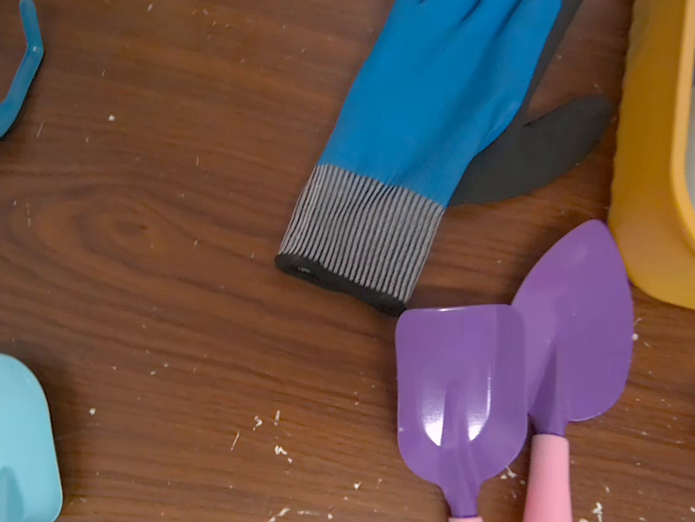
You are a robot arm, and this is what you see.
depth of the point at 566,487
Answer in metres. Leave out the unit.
0.211

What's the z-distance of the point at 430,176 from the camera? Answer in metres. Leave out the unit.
0.245

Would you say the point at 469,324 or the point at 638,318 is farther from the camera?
point at 638,318

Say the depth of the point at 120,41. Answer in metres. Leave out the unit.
0.283

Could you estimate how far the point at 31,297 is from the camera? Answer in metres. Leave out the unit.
0.234

